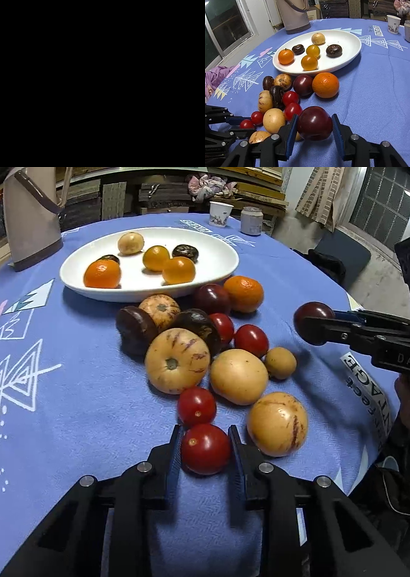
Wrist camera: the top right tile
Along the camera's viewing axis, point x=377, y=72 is 0.200 m out.
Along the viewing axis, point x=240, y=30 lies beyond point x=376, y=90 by 1.017 m.
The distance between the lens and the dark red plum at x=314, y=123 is 0.095 m.
